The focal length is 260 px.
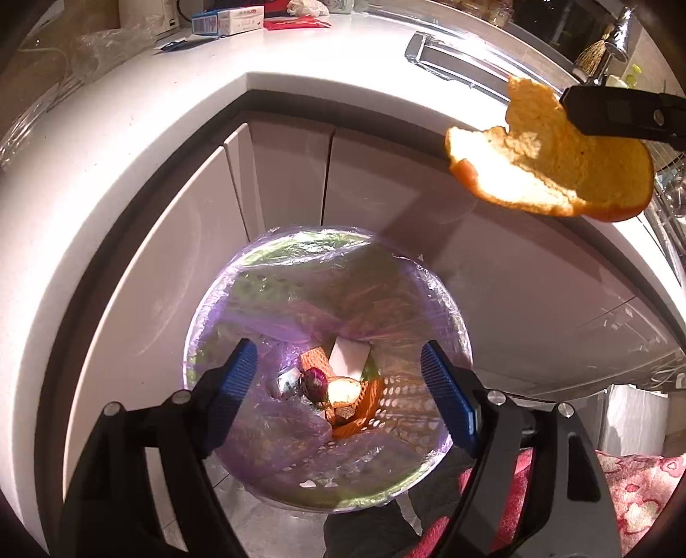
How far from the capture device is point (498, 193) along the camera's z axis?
2.65 inches

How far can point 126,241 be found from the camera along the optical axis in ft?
0.386

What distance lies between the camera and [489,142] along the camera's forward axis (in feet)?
0.242

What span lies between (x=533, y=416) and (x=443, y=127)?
6.84 inches

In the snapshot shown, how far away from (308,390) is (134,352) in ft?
0.999

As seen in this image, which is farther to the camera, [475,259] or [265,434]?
[475,259]

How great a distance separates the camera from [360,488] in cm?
17.6

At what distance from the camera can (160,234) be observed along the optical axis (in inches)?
5.91

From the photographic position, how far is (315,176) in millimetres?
244

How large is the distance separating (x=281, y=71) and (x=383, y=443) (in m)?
0.345

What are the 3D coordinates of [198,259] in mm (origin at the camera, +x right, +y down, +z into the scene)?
(-124, -18, 212)

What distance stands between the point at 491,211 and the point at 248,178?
0.239m

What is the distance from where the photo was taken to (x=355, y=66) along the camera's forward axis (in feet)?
0.535

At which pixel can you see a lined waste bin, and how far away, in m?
[429, 275], 0.261 m

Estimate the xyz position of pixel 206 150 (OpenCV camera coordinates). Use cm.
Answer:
(-10.1, -9.8, 16.6)

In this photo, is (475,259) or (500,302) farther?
(500,302)

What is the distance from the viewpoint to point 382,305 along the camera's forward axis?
0.320 m

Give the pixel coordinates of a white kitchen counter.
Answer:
(129, 129)

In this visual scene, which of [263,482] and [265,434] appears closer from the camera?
[263,482]
